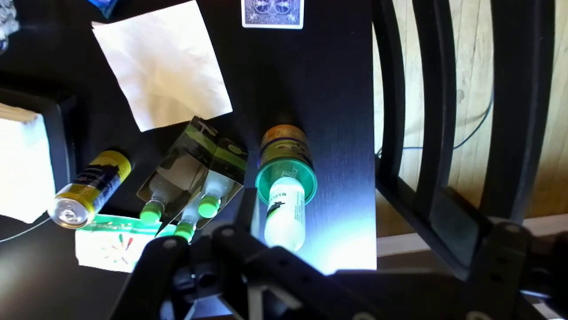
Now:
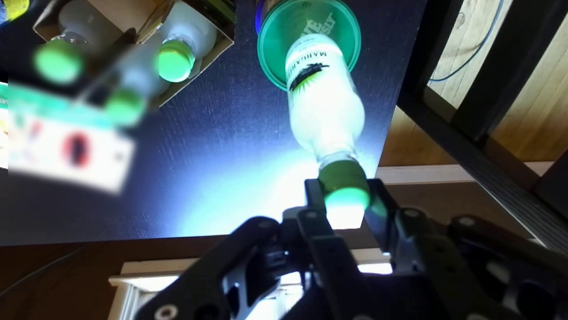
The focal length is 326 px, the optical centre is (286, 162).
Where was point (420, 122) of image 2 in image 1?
[395, 206]
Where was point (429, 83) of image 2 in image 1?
hidden
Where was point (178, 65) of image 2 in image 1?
[210, 209]
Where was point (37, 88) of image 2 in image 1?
[132, 215]
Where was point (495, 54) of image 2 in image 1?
[425, 161]
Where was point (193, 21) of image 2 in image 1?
[219, 178]
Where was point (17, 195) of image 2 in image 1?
[115, 288]
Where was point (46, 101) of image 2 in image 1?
[137, 223]
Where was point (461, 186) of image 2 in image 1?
hidden
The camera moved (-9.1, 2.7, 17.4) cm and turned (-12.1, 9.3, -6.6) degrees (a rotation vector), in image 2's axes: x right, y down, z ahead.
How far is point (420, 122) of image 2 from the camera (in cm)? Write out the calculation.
Match in image 1: (395, 206)
Lens distortion: small
Without the rotation = (395, 206) rotated by (12.1, -9.3, 6.6) degrees = (336, 145)
Disparity in x = 336 - 420 = -84 px
Pixels from centre = 336 - 286 = 50 px
Depth = (focal length × move right - pixels from centre × move ahead) / disparity = (326 × (-9.1) - 50 × 17.4) / (-84) = (-2966.6 - 870) / (-84) = -3836.6 / (-84) = 45.7 cm
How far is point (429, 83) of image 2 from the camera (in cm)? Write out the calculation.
Match in image 1: hidden, so can't triangulate
Depth by eye ≈ 129.7 cm
